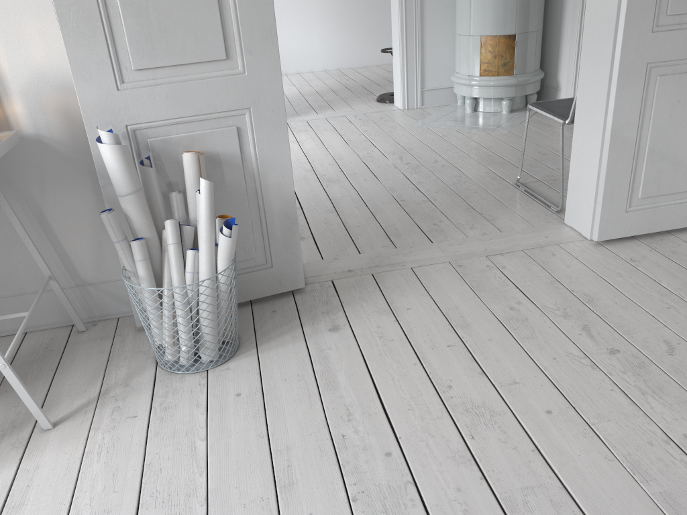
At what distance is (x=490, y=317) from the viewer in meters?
2.18

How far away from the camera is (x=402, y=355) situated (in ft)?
6.59

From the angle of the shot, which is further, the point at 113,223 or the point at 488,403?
the point at 113,223

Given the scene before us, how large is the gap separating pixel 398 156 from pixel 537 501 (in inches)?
116

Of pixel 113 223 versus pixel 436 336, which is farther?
pixel 436 336

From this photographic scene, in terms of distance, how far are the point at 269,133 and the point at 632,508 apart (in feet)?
5.19

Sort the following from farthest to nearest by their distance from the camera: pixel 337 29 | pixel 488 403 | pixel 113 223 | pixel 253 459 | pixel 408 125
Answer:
pixel 337 29, pixel 408 125, pixel 113 223, pixel 488 403, pixel 253 459

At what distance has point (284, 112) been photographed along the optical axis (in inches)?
83.6

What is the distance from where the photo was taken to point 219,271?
1956 mm

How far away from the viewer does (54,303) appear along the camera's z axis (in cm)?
230

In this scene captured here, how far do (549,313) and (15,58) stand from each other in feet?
6.64

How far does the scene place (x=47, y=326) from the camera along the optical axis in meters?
2.33

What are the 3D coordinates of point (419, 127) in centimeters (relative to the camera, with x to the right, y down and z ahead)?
(61, -102, 476)

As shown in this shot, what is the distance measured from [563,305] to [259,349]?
3.71 feet

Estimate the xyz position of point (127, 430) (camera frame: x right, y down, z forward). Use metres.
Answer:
(-0.64, 0.52, 1.76)

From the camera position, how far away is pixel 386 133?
4.68 m

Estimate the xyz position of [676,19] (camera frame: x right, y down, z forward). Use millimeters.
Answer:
(1276, -906, 2279)

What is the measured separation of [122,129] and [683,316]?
2.03m

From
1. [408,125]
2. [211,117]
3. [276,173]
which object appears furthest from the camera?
[408,125]

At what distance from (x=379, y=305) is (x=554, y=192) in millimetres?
1509

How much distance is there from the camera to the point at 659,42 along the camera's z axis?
230 cm

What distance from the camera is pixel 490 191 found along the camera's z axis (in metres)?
3.35

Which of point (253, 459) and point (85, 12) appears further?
point (85, 12)
